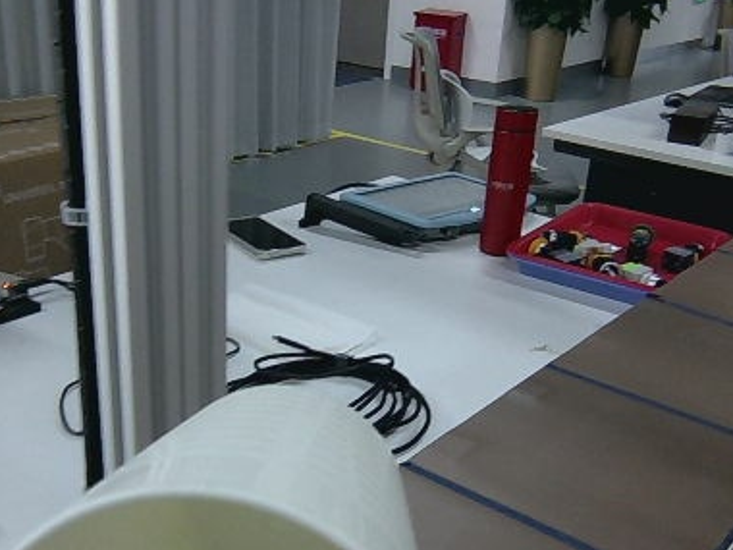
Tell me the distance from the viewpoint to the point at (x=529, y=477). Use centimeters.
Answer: roughly 70.5 centimeters
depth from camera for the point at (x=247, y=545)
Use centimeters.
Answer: roughly 20.9 centimeters
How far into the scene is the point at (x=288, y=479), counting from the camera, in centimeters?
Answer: roughly 14.4 centimeters
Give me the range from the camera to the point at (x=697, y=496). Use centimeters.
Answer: roughly 69.2 centimeters
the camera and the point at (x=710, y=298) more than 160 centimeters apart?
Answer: no
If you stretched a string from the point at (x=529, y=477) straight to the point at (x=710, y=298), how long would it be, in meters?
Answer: roughly 0.487 meters
